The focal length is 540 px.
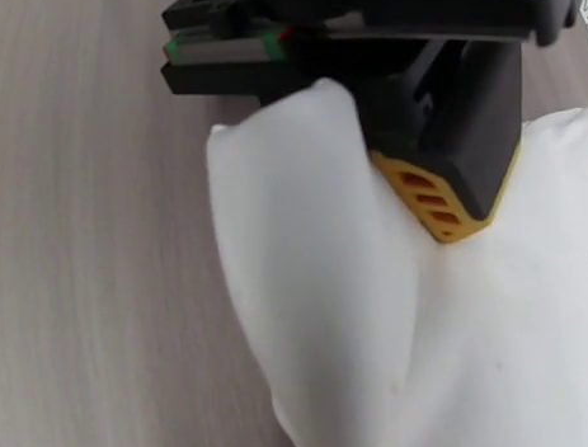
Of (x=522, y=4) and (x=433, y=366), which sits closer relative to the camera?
(x=522, y=4)

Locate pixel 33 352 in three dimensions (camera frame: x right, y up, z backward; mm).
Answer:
(-70, -33, -126)

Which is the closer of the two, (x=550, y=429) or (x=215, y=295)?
(x=215, y=295)

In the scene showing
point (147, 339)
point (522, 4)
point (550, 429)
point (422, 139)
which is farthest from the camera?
point (550, 429)

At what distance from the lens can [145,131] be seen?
6.30 inches

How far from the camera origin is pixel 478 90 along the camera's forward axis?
11.6 centimetres

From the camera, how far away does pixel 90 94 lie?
0.507 ft

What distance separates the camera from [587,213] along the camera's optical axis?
0.830 ft

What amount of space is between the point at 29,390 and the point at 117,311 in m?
0.034

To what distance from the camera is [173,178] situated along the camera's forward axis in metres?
0.160

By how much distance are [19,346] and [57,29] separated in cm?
9.9

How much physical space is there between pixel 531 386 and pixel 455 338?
1.84 inches

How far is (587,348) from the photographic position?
22.1 cm

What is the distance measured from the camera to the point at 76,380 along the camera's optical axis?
0.129 metres

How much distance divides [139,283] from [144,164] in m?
0.036

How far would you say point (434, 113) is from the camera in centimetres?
11.1

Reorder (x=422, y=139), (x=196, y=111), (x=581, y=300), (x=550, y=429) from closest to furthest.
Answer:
(x=422, y=139) < (x=196, y=111) < (x=550, y=429) < (x=581, y=300)

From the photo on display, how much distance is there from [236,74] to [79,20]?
8.0 centimetres

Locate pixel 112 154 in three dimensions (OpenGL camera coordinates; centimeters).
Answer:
(-5.5, 2.0, -15.3)

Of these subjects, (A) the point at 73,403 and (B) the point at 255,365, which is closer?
(A) the point at 73,403

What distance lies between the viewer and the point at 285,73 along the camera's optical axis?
10.9 cm

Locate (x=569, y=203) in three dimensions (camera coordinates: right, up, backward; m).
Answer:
(0.140, 0.010, -0.248)

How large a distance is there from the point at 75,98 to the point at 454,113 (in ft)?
0.365
